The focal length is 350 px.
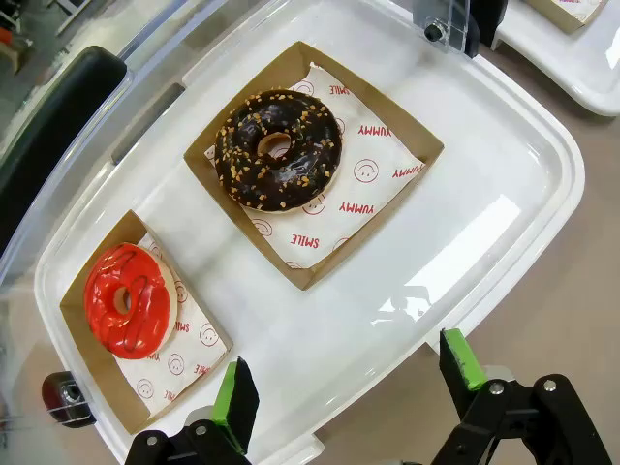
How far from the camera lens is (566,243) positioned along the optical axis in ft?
0.774

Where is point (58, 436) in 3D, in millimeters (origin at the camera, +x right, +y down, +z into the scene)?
(-263, 212, 271)

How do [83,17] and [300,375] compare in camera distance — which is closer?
[300,375]

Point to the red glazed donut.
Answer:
(128,299)

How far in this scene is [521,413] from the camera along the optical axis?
0.079 meters

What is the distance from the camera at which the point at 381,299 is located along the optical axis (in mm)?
237

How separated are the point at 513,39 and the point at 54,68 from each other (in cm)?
188.2

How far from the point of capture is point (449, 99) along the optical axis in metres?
0.248

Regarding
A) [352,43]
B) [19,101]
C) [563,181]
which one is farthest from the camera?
[19,101]

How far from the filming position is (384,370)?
0.221 metres

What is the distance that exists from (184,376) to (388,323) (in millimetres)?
155

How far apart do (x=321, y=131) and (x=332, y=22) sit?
125 mm

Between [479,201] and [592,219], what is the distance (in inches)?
5.10

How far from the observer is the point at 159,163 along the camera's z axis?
28.3cm

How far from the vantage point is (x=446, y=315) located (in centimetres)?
22.2

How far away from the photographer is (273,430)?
0.231 m

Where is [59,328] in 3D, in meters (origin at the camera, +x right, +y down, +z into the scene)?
(-0.222, 0.081, 0.262)

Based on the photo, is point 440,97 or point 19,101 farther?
point 19,101
